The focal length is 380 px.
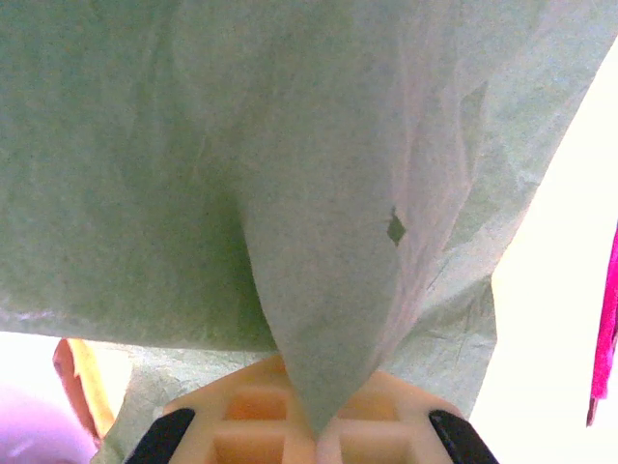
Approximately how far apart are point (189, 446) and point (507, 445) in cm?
24.5

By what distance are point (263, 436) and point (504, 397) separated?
0.206 meters

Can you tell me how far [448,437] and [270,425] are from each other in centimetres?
2.7

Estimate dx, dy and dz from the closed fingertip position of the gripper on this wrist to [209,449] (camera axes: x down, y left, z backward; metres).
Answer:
(-0.001, 0.016, 0.038)

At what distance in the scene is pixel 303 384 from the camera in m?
0.072

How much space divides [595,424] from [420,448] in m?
0.249

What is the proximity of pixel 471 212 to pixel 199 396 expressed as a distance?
0.122 m

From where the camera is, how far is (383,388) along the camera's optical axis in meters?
0.072

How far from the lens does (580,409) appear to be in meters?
0.224

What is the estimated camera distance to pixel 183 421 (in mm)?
60

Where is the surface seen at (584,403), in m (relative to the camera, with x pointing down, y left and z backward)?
(0.102, -0.164, -0.222)

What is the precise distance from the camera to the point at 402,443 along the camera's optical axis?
0.059 metres

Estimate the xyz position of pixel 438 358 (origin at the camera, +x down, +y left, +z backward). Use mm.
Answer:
(60, -62, -179)

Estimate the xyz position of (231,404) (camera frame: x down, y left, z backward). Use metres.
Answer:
(0.031, 0.014, -0.068)

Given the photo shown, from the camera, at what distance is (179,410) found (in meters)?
0.063

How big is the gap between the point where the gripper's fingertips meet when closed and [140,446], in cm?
4.7

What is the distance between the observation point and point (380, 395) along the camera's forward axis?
0.071 metres

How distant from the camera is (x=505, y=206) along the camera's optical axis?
0.149 metres

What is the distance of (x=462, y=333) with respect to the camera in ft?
0.582
